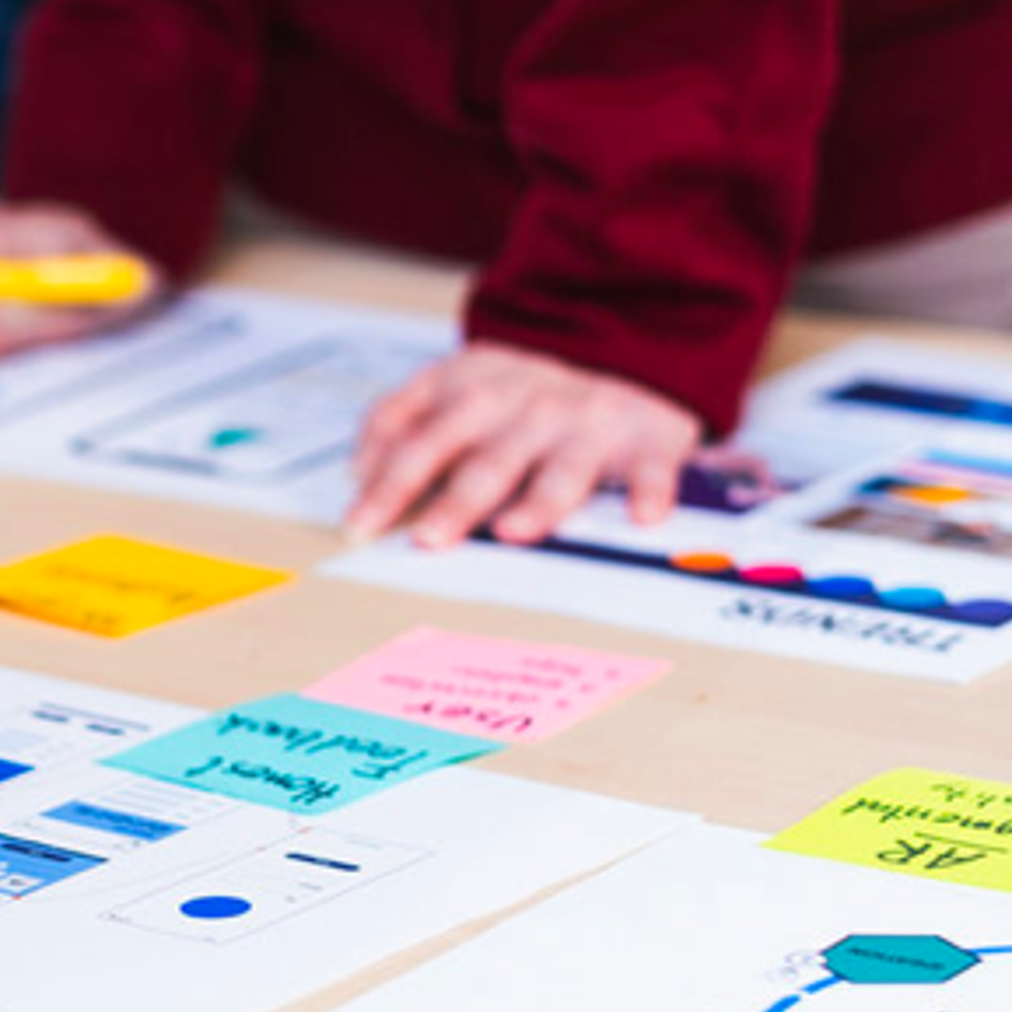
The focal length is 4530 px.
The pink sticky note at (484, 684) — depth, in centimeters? 99.2 centimeters.
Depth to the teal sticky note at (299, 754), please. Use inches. 37.6 inches.
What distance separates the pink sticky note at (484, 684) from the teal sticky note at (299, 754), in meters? 0.059 meters.
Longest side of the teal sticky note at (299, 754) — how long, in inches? 3.2 inches.
